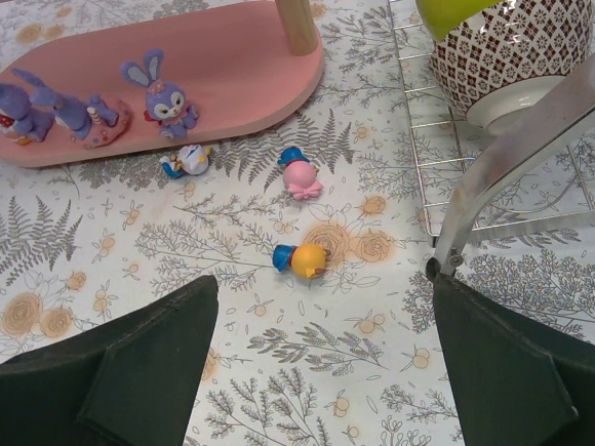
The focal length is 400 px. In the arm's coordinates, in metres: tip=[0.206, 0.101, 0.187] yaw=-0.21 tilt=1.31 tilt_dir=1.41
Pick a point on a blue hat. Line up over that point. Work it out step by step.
Blue hat: pixel (283, 252)
Going straight down, the gripper lands at: (365, 353)
Offset right in the picture ≈ -0.062 m
Offset up in the picture ≈ 0.078 m
Picture right, in the arm's axes = (cos(yaw), sin(yaw)) = (cos(-0.21), sin(-0.21)) = (0.978, -0.208)
Picture up, in the arm's axes = (-sin(yaw), cos(yaw)) = (0.208, 0.978)
Move = offset right * picture right + offset up * picture up = -0.062 * (0.978, -0.208) + 0.078 * (0.208, 0.978) = (-0.044, 0.089) m
New position = tip + move = (0.206, 0.101) + (-0.044, 0.089) = (0.162, 0.190) m
Length of the move = sqrt((-0.044)^2 + 0.089^2) = 0.099 m
Already lined up (within 0.02 m)? 0.099 >= 0.02, so no
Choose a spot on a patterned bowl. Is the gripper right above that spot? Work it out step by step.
Patterned bowl: pixel (496, 64)
Going straight down, the gripper lands at: (365, 353)
Offset right in the picture ≈ 0.101 m
Offset up in the picture ≈ 0.166 m
Picture right, in the arm's axes = (cos(yaw), sin(yaw)) = (cos(-0.21), sin(-0.21)) = (0.978, -0.208)
Picture up, in the arm's axes = (-sin(yaw), cos(yaw)) = (0.208, 0.978)
Move = offset right * picture right + offset up * picture up = 0.101 * (0.978, -0.208) + 0.166 * (0.208, 0.978) = (0.133, 0.141) m
New position = tip + move = (0.206, 0.101) + (0.133, 0.141) = (0.339, 0.242) m
Length of the move = sqrt(0.133^2 + 0.141^2) = 0.194 m
Lined up (within 0.02 m)? 0.194 >= 0.02, so no
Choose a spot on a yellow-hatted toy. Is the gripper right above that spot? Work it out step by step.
Yellow-hatted toy: pixel (306, 258)
Going straight down, the gripper lands at: (365, 353)
Offset right in the picture ≈ -0.042 m
Offset up in the picture ≈ 0.070 m
Picture right, in the arm's axes = (cos(yaw), sin(yaw)) = (cos(-0.21), sin(-0.21)) = (0.978, -0.208)
Picture up, in the arm's axes = (-sin(yaw), cos(yaw)) = (0.208, 0.978)
Move = offset right * picture right + offset up * picture up = -0.042 * (0.978, -0.208) + 0.070 * (0.208, 0.978) = (-0.027, 0.077) m
New position = tip + move = (0.206, 0.101) + (-0.027, 0.077) = (0.179, 0.178) m
Length of the move = sqrt((-0.027)^2 + 0.077^2) = 0.082 m
Lined up (within 0.02 m)? 0.082 >= 0.02, so no
